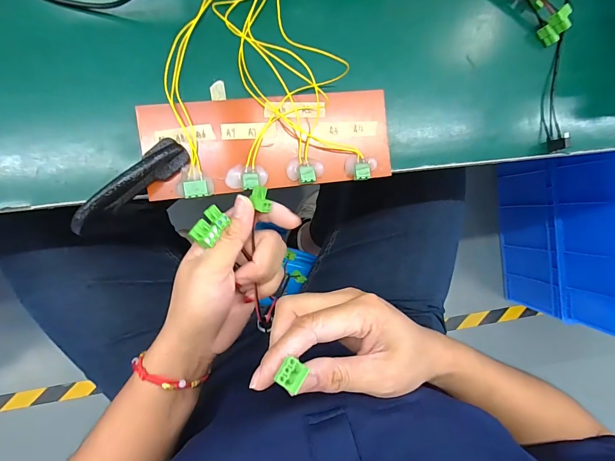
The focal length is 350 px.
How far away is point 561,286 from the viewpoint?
0.927 m

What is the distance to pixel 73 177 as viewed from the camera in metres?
0.269

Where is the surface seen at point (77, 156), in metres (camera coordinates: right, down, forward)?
(-0.177, -0.057, 0.268)

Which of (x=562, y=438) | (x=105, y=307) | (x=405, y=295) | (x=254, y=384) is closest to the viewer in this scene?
(x=254, y=384)

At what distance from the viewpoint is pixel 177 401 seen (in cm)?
28.2

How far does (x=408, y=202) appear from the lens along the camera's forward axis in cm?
44.5

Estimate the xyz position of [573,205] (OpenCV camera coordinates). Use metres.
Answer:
(0.670, -0.064, 0.876)

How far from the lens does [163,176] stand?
0.264m

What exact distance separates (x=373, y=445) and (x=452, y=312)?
1.049 meters

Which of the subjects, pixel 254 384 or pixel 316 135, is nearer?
pixel 254 384

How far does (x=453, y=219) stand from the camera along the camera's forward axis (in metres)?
0.480

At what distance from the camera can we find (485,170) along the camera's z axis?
3.667 feet

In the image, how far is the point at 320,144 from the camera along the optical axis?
28.5cm

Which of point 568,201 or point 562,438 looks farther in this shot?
point 568,201

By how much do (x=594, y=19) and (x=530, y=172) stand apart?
651 mm

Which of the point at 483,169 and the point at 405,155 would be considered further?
the point at 483,169

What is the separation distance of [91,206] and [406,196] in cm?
34.3

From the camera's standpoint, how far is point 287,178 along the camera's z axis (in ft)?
0.927

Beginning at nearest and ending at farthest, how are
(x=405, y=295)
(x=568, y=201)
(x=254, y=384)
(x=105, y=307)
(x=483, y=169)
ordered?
(x=254, y=384)
(x=105, y=307)
(x=405, y=295)
(x=568, y=201)
(x=483, y=169)

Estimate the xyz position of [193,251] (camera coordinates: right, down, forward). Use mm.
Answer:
(-90, 16, 274)

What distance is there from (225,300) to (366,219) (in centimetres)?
27.7

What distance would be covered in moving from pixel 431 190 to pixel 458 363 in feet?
0.735

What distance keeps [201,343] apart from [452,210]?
0.365m
